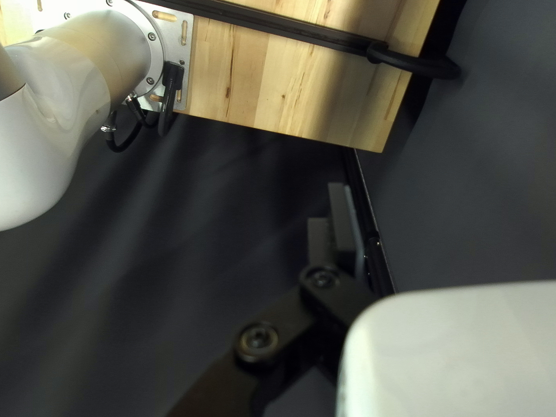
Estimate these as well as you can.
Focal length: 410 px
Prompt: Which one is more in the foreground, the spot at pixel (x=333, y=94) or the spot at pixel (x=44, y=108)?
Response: That's the spot at pixel (x=44, y=108).

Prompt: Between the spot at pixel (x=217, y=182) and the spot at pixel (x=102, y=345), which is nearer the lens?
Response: It looks like the spot at pixel (x=102, y=345) is nearer.

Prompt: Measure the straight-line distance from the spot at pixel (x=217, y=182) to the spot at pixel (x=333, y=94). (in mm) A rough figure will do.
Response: Straight line: 333 millimeters.

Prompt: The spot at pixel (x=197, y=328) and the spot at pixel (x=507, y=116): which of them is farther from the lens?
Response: That's the spot at pixel (x=197, y=328).

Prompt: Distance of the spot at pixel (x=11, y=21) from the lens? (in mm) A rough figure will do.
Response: 510 millimeters from the camera.

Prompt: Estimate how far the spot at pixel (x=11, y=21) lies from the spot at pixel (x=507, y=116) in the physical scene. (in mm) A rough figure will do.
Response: Close to 603 millimeters.

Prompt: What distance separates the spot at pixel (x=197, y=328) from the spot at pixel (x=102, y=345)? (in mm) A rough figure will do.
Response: Somewhere around 123 millimeters.

